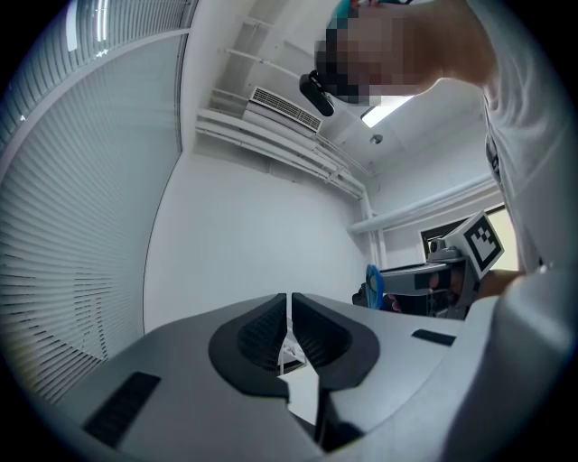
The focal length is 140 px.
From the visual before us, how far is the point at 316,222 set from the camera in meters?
2.058

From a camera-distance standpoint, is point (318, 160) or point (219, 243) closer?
point (219, 243)

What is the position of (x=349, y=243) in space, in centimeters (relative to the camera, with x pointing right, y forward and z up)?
(106.6, 233.3, -23.4)

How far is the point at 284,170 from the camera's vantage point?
2064 mm

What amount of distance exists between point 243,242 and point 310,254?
2.941 feet

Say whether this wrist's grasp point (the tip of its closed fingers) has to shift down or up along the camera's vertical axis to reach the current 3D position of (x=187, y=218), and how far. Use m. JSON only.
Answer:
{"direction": "up", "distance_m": 0.166}

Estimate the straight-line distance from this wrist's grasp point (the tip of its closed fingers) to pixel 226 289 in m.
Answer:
1.328

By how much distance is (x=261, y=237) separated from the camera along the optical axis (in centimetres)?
153.2

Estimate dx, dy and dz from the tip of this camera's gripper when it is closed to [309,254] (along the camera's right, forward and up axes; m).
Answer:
(0.255, 1.700, -0.281)

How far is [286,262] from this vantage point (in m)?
1.603

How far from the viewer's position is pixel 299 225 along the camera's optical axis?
73.76 inches

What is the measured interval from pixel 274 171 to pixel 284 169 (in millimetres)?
211

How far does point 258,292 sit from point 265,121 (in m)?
1.877

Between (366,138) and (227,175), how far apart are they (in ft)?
7.404

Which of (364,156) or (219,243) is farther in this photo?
(364,156)

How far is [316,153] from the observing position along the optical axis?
1706 millimetres

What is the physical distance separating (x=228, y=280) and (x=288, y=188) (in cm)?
147.4

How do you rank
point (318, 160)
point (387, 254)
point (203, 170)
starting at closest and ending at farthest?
point (203, 170) → point (318, 160) → point (387, 254)

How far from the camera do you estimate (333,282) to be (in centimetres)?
188.0

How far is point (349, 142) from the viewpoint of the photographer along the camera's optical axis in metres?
1.997

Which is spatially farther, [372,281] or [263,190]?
[263,190]

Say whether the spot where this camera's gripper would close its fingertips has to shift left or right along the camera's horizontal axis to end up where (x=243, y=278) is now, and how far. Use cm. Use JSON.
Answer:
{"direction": "left", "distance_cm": 47.6}

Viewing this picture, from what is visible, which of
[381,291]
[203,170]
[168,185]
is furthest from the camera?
[203,170]

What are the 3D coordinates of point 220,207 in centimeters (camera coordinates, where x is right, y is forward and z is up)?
(-75.3, 138.4, 25.4)

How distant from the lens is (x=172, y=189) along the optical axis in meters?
1.014

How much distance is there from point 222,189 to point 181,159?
54.4cm

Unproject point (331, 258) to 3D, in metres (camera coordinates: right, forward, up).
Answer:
(0.642, 2.006, -0.433)
